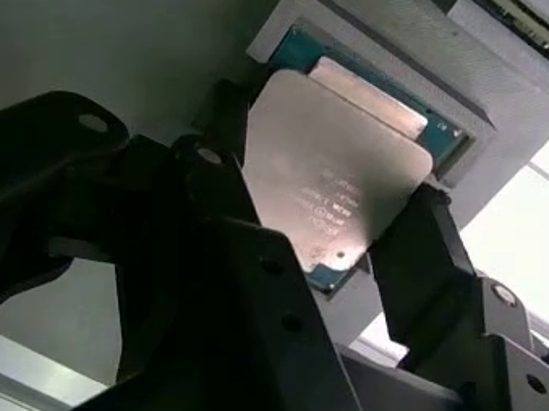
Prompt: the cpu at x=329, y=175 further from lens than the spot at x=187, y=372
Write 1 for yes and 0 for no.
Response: 1

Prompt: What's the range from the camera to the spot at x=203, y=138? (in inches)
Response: 4.6

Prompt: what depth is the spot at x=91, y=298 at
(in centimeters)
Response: 18.4

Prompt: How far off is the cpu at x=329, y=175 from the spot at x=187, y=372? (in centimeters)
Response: 7.4

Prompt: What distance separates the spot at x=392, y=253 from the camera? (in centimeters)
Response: 14.6

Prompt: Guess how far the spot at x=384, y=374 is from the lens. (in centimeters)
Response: 8.9

